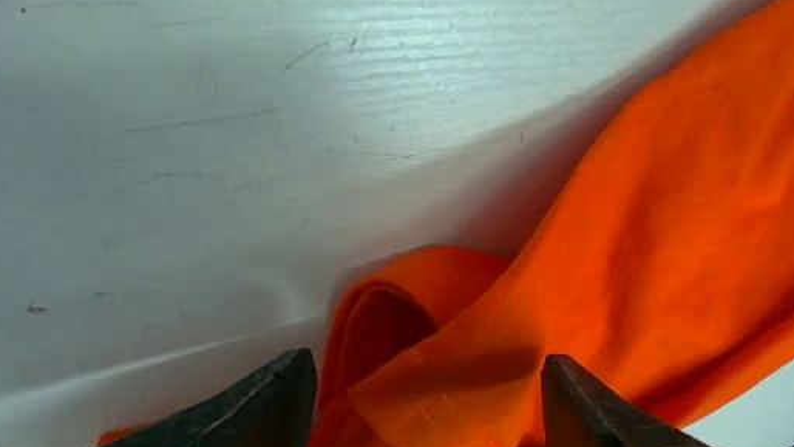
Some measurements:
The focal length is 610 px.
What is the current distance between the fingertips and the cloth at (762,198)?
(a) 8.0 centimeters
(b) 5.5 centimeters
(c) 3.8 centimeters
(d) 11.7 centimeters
d
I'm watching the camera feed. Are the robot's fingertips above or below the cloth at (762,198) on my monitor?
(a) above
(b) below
b
